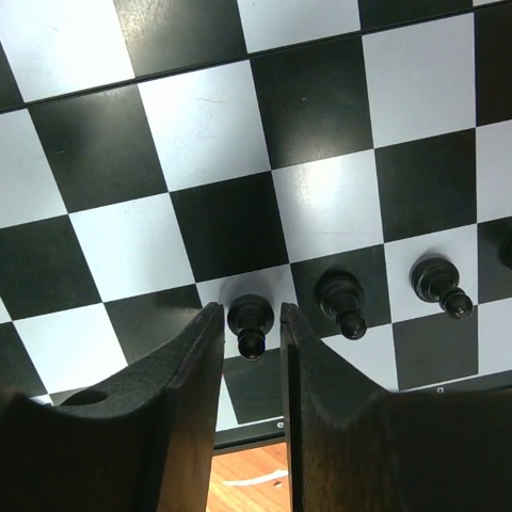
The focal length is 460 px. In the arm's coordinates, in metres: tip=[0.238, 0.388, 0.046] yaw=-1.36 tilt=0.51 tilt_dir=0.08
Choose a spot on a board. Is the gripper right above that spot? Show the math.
Board: pixel (109, 162)
Where the gripper would land: (251, 313)
Gap right in the image ≈ -0.041 m
Gap up in the image ≈ 0.048 m
Image right, in the arm's axes = (cos(yaw), sin(yaw)) = (cos(-1.36), sin(-1.36)) = (0.209, -0.978)
Image up, in the arm's axes = (-sin(yaw), cos(yaw)) = (0.978, 0.209)
Move = gap right × image right + gap up × image up = -0.041 × (0.209, -0.978) + 0.048 × (0.978, 0.209) = (0.038, 0.050) m
Target = tip + move = (0.238, 0.388) + (0.038, 0.050) = (0.276, 0.438) m
Distance to move = √(0.038² + 0.050²) = 0.063 m
Lined up (within 0.02 m)? 0.063 ≥ 0.02, so no
